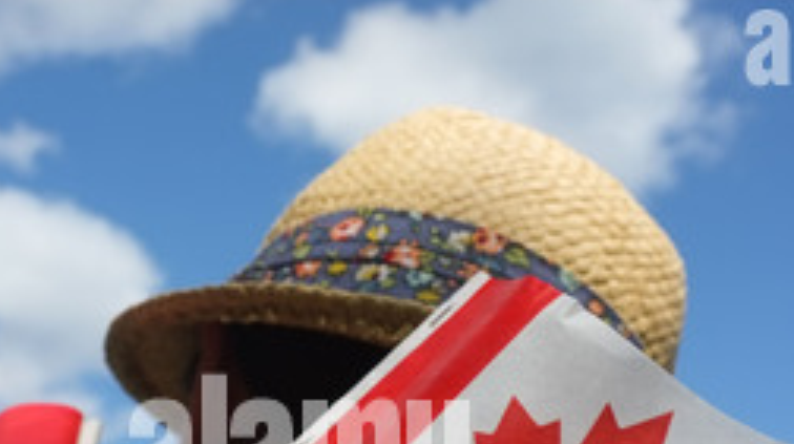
**Question:** please estimate depth for the straw hat near [423, 247]
**Answer:** Around 94.0 cm.

